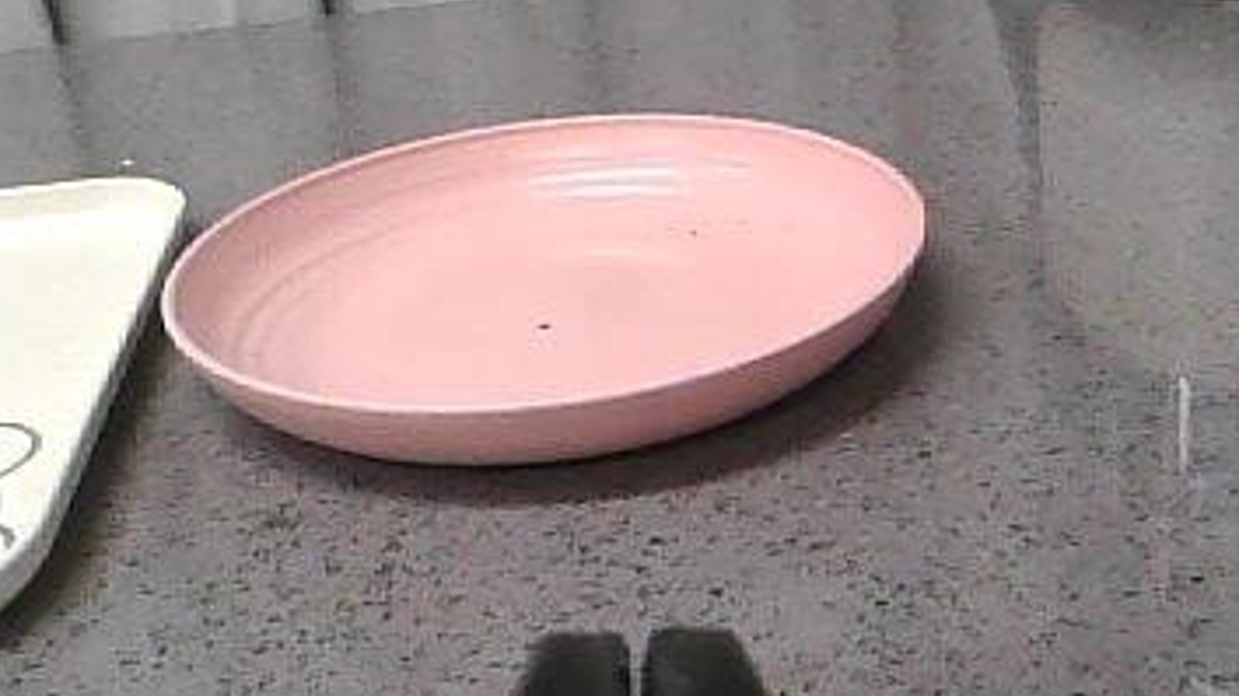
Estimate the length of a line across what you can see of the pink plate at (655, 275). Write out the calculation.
Real size ≈ 18.8 cm
Edges: (177, 339), (923, 240)
Size in pixels = √((923 - 177)² + (339 - 240)²) = 753 px
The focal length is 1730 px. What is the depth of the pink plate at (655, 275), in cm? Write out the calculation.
Depth = focal length · real size / size in pixels = 1730 · 18.8 / 753 = 43.2 cm
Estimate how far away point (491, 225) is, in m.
0.520
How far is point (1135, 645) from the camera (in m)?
0.319
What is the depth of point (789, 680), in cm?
31.9
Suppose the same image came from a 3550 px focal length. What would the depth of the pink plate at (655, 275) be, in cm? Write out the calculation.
Depth = focal length · real size / size in pixels = 3550 · 18.8 / 753 = 88.6 cm
